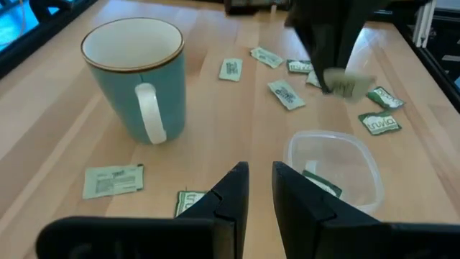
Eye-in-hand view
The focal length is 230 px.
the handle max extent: 5.7 centimetres
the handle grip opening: 1.5 centimetres
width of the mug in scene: 8.0 centimetres
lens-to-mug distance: 22.3 centimetres
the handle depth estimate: 20.3 centimetres
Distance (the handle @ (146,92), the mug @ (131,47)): 5.6 centimetres
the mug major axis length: 13.5 centimetres
